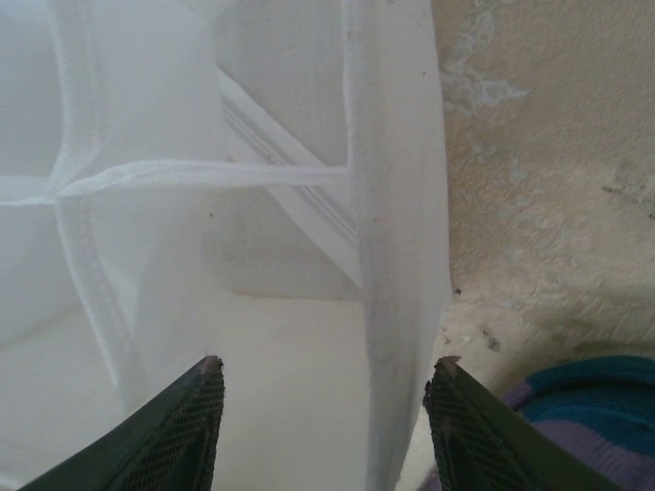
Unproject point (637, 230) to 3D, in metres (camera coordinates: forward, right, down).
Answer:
(0.138, 0.108, -0.004)

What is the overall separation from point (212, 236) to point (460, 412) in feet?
0.45

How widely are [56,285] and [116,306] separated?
0.04 m

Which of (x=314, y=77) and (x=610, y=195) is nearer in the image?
(x=610, y=195)

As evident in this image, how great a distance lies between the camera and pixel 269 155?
171 mm

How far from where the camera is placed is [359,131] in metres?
0.16

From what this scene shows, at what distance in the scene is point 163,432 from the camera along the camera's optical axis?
65 mm

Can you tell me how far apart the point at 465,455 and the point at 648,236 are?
0.367 ft

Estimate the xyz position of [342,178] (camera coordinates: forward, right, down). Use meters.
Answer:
(0.163, 0.007, -0.026)

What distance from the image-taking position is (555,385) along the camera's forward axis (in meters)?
0.14

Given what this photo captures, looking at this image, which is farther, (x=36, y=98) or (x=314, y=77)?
(x=36, y=98)

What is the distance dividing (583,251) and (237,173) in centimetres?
13.9

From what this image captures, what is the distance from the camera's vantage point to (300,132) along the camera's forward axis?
0.17m

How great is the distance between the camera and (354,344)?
17.4cm

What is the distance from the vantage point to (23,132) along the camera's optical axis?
201 millimetres

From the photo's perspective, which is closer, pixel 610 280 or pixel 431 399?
pixel 431 399

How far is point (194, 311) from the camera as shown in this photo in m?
0.19
